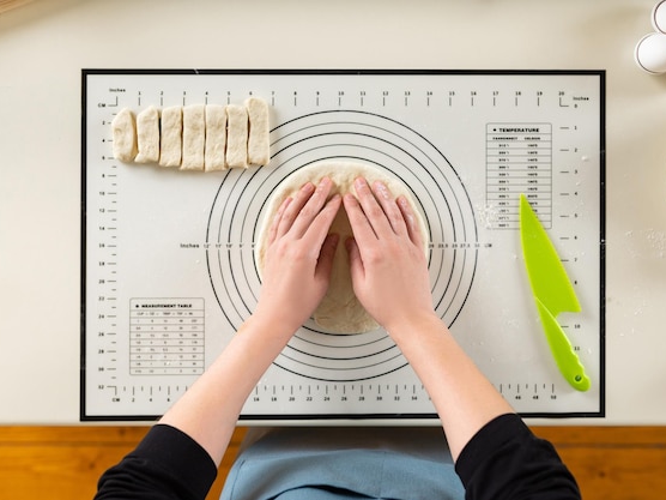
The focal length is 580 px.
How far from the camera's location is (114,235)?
0.76m

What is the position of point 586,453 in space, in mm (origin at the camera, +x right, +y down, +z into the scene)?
(417, 335, 948)

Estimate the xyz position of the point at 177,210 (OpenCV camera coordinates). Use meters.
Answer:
(-0.20, -0.05, 0.76)

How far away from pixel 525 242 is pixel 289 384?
355 millimetres

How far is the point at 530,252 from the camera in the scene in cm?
75

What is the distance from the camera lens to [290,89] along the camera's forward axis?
75 centimetres

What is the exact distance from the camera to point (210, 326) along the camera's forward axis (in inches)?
29.9

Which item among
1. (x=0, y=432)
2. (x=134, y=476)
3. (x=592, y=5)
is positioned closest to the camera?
(x=134, y=476)

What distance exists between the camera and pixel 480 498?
0.57 meters

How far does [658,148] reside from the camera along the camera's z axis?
75 centimetres

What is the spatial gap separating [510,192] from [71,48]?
0.60m

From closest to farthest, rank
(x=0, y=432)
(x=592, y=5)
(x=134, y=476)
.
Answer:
(x=134, y=476)
(x=592, y=5)
(x=0, y=432)

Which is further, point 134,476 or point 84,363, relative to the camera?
point 84,363

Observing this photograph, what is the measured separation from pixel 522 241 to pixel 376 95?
0.27 m

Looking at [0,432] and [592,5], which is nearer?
[592,5]

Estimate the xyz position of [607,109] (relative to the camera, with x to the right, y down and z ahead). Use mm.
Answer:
(357, -182, 746)

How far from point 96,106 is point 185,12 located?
0.17m

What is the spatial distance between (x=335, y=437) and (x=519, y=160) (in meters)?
0.44

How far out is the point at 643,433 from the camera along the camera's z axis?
3.11 ft

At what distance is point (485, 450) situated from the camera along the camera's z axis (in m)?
0.59

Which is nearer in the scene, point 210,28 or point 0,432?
point 210,28

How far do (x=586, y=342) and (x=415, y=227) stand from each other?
0.27m

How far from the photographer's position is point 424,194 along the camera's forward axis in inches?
29.7
